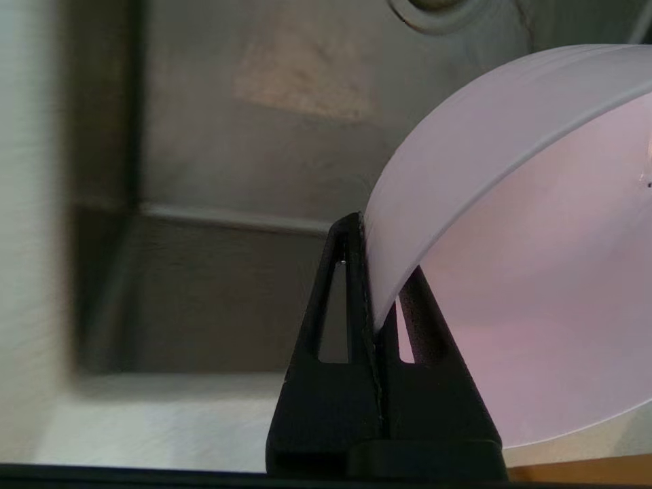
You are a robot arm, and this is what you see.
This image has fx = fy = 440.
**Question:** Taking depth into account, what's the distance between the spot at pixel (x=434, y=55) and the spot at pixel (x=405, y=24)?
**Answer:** 4.3 centimetres

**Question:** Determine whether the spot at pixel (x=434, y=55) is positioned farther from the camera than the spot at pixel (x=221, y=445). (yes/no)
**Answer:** Yes

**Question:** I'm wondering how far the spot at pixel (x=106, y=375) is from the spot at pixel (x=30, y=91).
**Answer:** 15.7 centimetres

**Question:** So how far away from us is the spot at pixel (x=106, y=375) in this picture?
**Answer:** 25.0 centimetres

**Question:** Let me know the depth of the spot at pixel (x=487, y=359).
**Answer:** 16.6 centimetres

